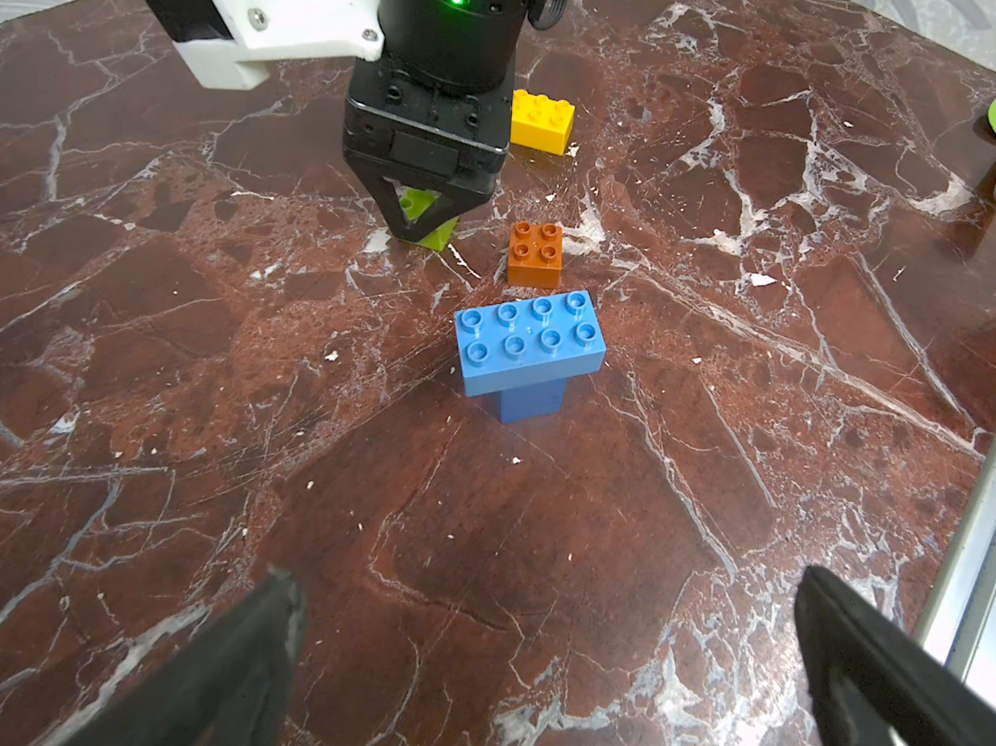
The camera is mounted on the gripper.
Measured from the fingertips, the orange brick is 8.5 in away.
